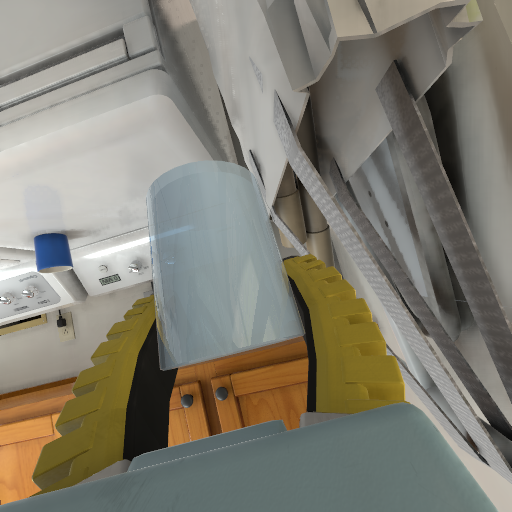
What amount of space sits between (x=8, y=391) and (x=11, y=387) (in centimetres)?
2.2

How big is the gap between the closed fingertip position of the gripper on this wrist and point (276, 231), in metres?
0.902

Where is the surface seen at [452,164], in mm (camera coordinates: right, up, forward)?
(184, 85, 247)

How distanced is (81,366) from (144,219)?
0.754 m

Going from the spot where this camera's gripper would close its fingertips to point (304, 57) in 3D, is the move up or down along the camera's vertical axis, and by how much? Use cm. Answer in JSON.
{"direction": "up", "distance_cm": 11.3}

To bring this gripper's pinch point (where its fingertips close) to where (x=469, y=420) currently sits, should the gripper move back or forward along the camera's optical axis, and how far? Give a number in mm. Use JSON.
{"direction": "forward", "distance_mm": 41}

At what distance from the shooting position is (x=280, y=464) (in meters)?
0.040

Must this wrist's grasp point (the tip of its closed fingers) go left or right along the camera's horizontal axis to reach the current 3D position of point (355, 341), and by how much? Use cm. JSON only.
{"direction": "right", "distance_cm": 4.0}

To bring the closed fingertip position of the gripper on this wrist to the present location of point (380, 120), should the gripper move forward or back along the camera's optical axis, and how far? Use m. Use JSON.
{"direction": "forward", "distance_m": 0.064}

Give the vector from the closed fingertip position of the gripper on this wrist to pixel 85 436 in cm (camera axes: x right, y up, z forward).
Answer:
(-3.0, -2.2, -7.2)

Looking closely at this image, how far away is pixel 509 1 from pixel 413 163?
0.367ft

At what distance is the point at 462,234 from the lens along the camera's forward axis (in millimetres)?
171

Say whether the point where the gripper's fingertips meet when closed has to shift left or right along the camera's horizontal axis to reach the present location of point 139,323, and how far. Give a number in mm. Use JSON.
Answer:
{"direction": "left", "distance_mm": 36}

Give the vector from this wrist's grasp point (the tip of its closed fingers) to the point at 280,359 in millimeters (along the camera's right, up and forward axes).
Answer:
(76, -246, 550)

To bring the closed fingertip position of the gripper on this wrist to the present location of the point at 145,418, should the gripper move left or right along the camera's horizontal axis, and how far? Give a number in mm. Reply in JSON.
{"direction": "left", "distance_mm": 20}

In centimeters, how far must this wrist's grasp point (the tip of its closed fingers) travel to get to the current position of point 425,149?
15.4

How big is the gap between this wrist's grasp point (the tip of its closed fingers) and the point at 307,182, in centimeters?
9.0

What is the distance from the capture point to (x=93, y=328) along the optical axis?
1.108 metres

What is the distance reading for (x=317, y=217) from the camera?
1.121 feet

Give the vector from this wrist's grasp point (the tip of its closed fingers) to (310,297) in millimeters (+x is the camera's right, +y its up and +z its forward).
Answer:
(33, 8, -39)
